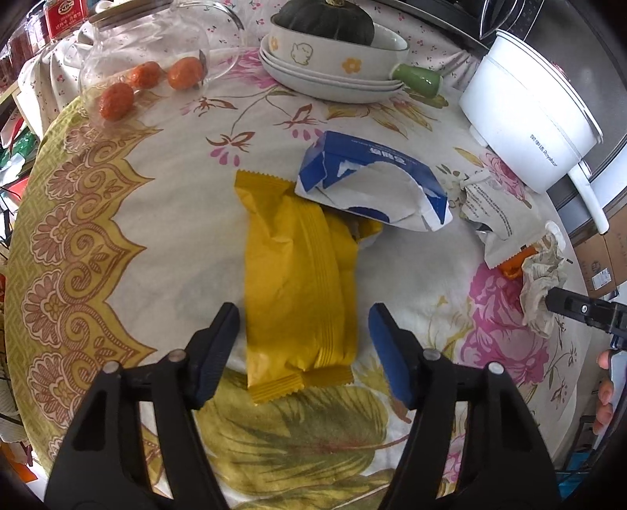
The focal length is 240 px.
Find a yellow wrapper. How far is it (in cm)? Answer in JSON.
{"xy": [301, 252], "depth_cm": 11.4}
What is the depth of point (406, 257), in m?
0.15
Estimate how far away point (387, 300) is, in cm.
14.0
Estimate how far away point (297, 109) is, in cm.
20.2
